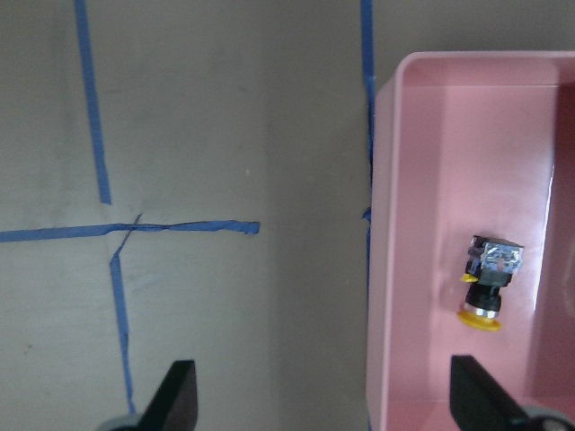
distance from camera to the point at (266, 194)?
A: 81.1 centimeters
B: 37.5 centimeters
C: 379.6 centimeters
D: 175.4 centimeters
B
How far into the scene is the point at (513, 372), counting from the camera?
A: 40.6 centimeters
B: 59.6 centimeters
A
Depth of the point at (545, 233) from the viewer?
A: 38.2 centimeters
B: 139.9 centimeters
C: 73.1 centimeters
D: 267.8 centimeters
A
